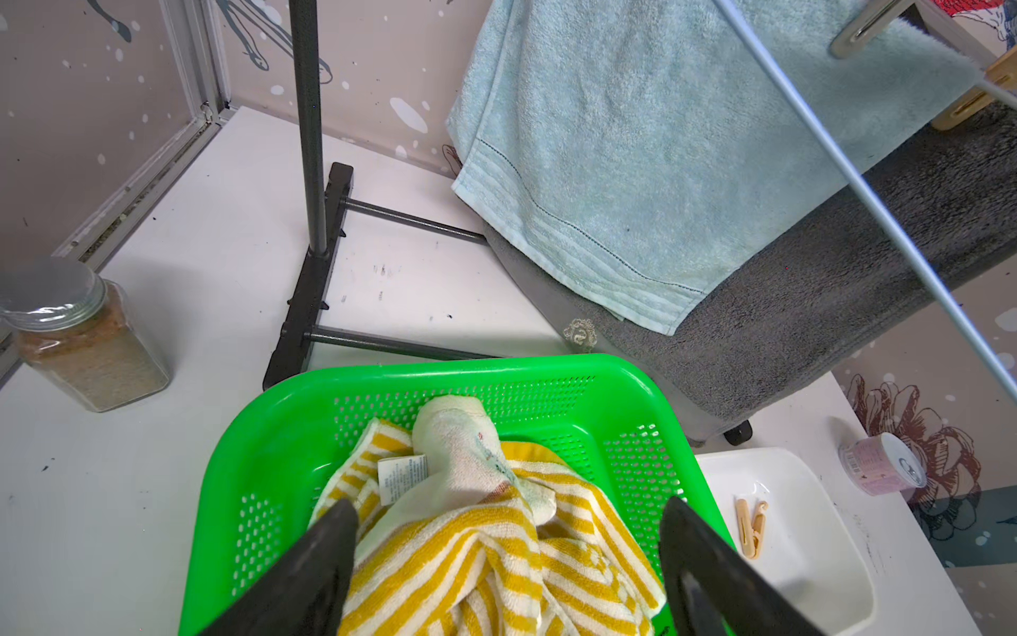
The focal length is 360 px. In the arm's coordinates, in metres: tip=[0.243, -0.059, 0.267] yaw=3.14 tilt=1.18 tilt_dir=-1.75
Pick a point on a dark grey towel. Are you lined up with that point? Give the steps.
Dark grey towel: pixel (828, 285)
Spot straight below the gripper: (403, 570)
Gap right in the image ≈ 0.289 m
Gap up in the image ≈ 0.177 m
Image right, in the arm's axes = (cos(yaw), sin(yaw)) = (cos(3.14), sin(3.14)) = (-1.000, 0.002)
Image up, in the arm's axes = (-sin(yaw), cos(yaw)) = (-0.002, -1.000)
Move = gap right * image right + gap up * image up = 0.289 * (-1.000, 0.002) + 0.177 * (-0.002, -1.000) = (-0.289, -0.176) m
Target = tip + move = (0.243, -0.059) + (-0.289, -0.176) = (-0.046, -0.235) m
Distance to move = sqrt((-0.289)^2 + (-0.176)^2) = 0.338 m
Lined up (within 0.02 m)? 0.338 >= 0.02, so no
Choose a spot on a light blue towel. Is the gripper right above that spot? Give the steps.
Light blue towel: pixel (644, 162)
Spot straight below the gripper: (403, 570)
Gap right in the image ≈ 0.131 m
Gap up in the image ≈ 0.259 m
Image right, in the arm's axes = (cos(yaw), sin(yaw)) = (cos(3.14), sin(3.14)) = (-1.000, 0.002)
Image up, in the arm's axes = (-sin(yaw), cos(yaw)) = (-0.002, -1.000)
Move = gap right * image right + gap up * image up = 0.131 * (-1.000, 0.002) + 0.259 * (-0.002, -1.000) = (-0.132, -0.259) m
Target = tip + move = (0.243, -0.059) + (-0.132, -0.259) = (0.111, -0.318) m
Distance to move = sqrt((-0.132)^2 + (-0.259)^2) = 0.291 m
Lined up (within 0.02 m)? 0.291 >= 0.02, so no
